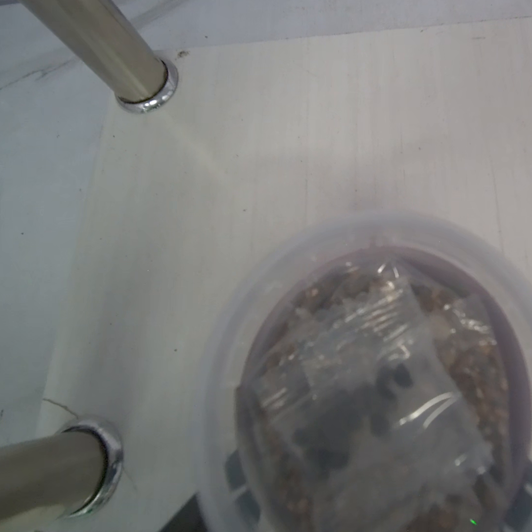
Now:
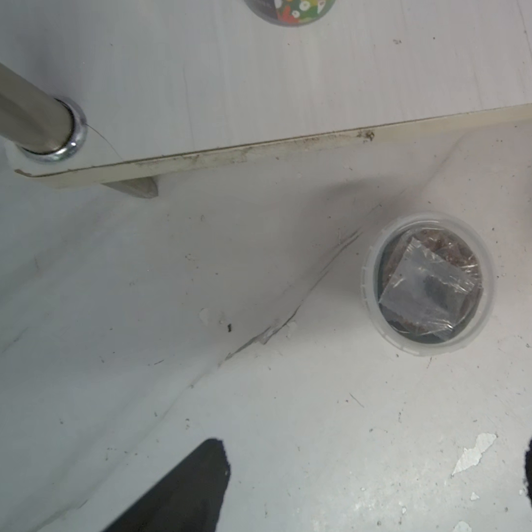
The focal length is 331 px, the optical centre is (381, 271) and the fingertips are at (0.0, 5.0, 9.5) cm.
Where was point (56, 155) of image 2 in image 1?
[85, 509]
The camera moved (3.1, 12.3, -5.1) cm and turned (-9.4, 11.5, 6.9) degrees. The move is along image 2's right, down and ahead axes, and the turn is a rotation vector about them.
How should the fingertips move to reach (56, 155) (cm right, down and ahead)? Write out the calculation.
Match in image 1: (85, 509)
Lens distortion: small
Corrected for the turn = (85, 509) rotated by (9.4, -11.5, -6.9) degrees = (21, 513)
Shift in y = 513 - 155 = 358 px
Pixels from centre = 513 - 271 = 242 px
Depth = (focal length * move down - pixels from centre * move ahead) / shift = (331 * 12.3 - 242 * (-5.1)) / 358 = (4071.3 - (-1234.2)) / 358 = 5305.5 / 358 = 14.8 cm
Right of the camera: about -14.6 cm
Down from the camera: about -4.9 cm
Offset = (right, down, depth) - fingertips = (-14.6, -4.9, 14.8) - (0.0, 5.0, 9.5) = (-14.6, -9.9, 5.3) cm
Would the fingertips close on that exact spot? no
